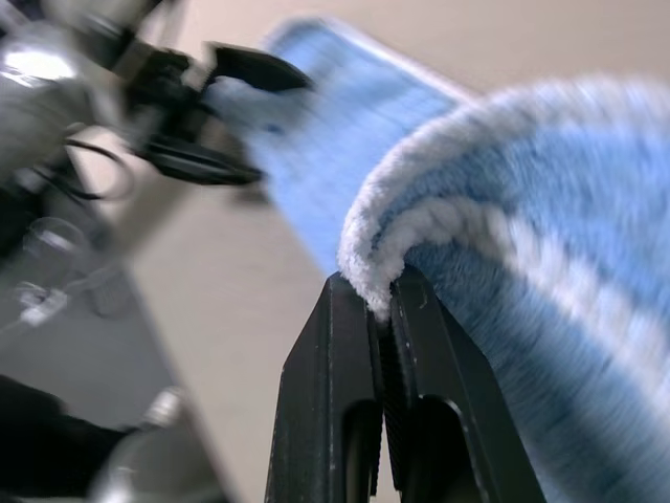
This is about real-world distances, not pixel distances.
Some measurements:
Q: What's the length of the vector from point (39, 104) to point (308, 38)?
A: 18.8 cm
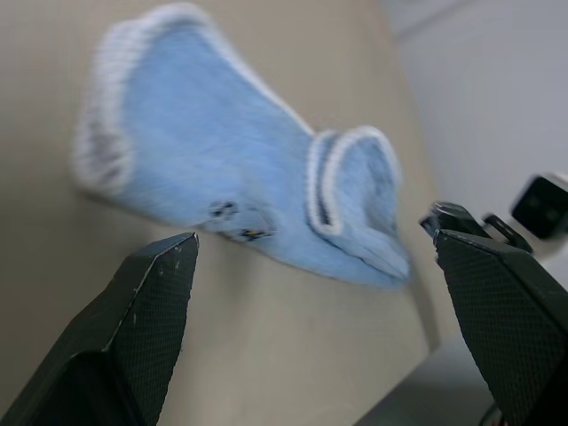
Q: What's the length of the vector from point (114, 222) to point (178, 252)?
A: 5.3 cm
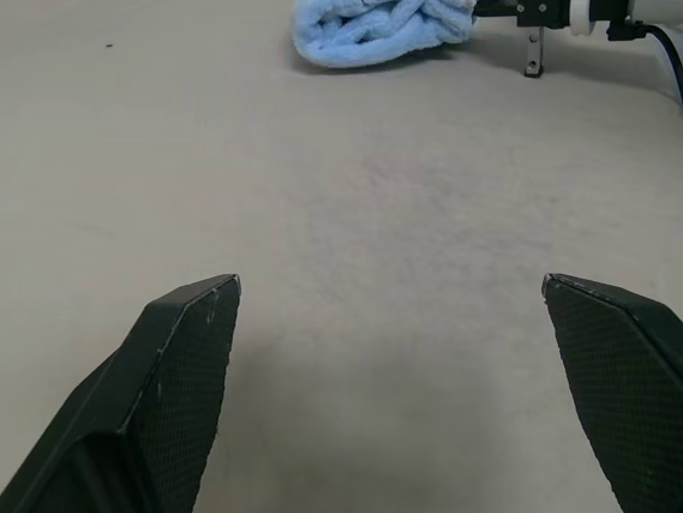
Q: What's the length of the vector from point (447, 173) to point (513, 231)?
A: 5.5 cm
